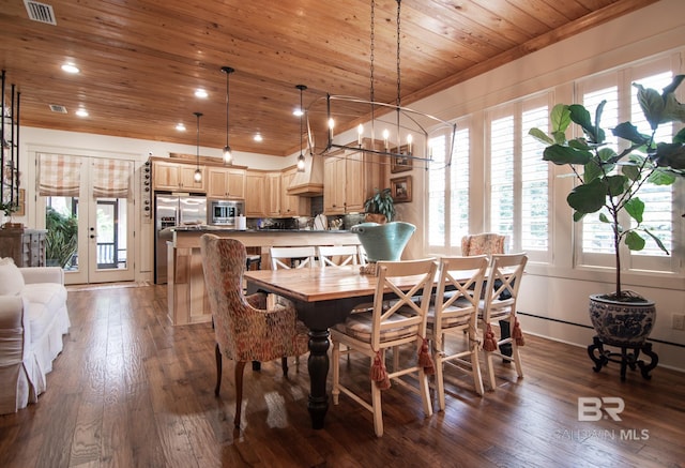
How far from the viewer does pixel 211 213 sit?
23.9 ft

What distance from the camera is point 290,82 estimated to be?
4504mm

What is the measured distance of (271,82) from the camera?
4.49 m

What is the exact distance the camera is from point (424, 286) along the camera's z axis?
81.9 inches

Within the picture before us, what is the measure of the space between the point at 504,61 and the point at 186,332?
175 inches

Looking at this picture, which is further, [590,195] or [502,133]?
[502,133]

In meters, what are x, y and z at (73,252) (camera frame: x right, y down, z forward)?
(-4.91, 0.33, 6.45)

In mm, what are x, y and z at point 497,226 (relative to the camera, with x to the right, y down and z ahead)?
(1730, -84, 3957)

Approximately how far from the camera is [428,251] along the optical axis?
4797 mm

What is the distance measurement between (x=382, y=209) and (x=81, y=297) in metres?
4.73

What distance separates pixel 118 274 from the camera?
680cm

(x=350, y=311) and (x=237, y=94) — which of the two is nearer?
(x=350, y=311)

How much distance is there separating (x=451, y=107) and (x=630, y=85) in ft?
6.12

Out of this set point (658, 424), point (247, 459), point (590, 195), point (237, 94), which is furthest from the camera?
point (237, 94)

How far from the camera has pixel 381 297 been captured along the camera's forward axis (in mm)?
1860

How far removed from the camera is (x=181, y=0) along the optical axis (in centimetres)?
287

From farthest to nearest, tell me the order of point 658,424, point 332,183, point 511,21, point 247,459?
1. point 332,183
2. point 511,21
3. point 658,424
4. point 247,459

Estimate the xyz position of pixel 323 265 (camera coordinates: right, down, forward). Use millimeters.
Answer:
(-172, 285, 3252)

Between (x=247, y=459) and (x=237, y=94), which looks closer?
(x=247, y=459)

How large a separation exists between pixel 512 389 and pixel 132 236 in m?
6.96

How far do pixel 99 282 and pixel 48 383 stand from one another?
4926 mm

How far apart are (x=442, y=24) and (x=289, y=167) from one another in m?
4.96

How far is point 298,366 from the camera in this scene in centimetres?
281
